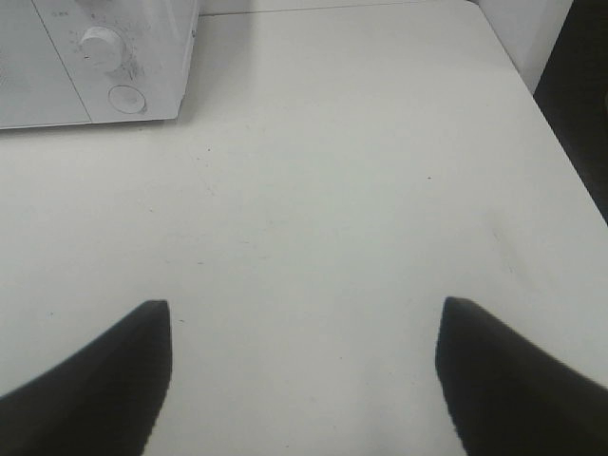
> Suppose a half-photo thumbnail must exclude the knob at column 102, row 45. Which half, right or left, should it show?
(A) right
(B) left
A
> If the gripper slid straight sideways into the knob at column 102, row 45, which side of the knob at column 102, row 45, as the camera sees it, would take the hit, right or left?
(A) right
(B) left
A
